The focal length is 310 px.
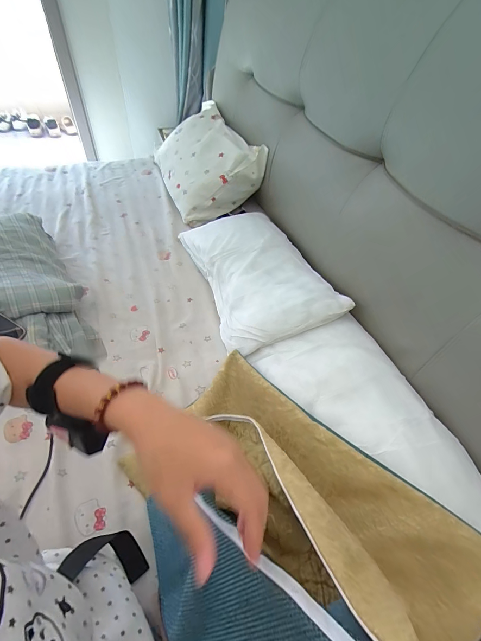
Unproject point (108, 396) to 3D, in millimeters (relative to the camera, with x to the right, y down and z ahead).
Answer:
(-112, 65, 259)

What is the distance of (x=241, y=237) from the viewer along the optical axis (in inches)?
34.67

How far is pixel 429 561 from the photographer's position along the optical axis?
1.375 feet

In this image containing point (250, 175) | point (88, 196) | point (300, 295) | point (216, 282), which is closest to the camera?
point (300, 295)

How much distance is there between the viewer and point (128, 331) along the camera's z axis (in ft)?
2.52

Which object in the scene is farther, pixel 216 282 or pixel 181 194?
pixel 181 194

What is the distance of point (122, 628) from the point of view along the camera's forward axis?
0.34 meters

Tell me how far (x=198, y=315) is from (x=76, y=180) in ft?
2.76

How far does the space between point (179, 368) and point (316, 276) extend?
15.74 inches

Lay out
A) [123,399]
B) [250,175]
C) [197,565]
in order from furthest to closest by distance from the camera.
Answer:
1. [250,175]
2. [123,399]
3. [197,565]

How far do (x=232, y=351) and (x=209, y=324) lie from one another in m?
0.14

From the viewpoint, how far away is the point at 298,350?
0.66 meters

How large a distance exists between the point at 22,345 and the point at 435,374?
25.28 inches

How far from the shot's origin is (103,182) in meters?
1.19

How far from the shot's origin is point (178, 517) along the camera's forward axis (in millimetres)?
223

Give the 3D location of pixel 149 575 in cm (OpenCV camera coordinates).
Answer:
(-13.9, 38.9, 46.6)

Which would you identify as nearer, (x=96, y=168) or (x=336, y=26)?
(x=336, y=26)

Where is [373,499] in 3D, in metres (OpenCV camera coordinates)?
(0.205, 0.276, 0.470)

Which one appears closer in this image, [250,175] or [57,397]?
[57,397]

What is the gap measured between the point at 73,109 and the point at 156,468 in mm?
2668

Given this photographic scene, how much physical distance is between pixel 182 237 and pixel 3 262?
47.3 centimetres

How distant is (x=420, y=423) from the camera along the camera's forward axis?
0.55 meters

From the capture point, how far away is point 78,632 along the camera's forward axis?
238 mm
